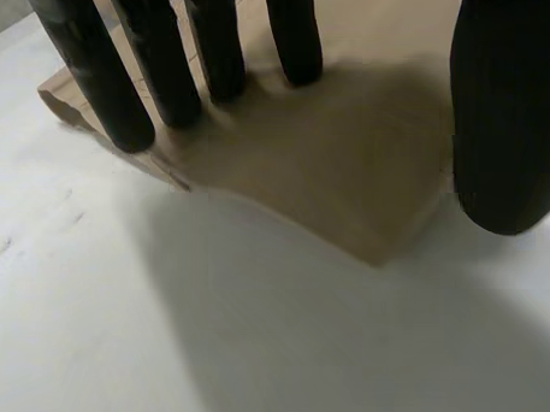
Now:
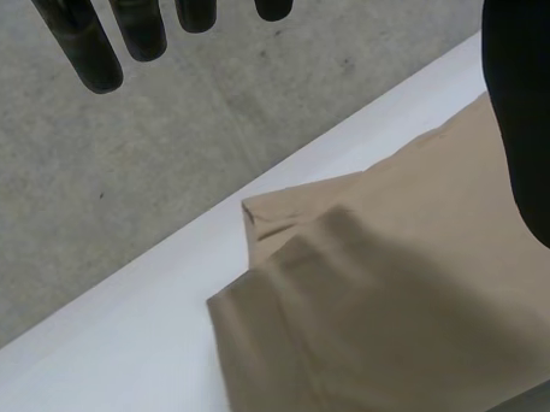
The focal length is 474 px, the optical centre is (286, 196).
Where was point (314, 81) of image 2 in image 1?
out of view
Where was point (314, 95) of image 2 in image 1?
out of view
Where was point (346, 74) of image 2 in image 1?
out of view
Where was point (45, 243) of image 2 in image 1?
out of view
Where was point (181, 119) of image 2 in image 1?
out of view
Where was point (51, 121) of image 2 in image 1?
out of view
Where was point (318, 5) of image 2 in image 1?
out of view
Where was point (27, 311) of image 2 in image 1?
out of view
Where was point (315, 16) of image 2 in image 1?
out of view
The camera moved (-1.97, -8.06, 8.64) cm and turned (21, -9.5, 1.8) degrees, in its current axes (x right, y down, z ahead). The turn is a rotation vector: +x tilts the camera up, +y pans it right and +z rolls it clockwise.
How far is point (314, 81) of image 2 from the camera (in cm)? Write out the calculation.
In image 1: out of view, so can't triangulate
Estimated depth: about 74.0 cm
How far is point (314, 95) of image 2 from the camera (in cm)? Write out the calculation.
In image 1: out of view, so can't triangulate
Estimated depth: about 74.2 cm
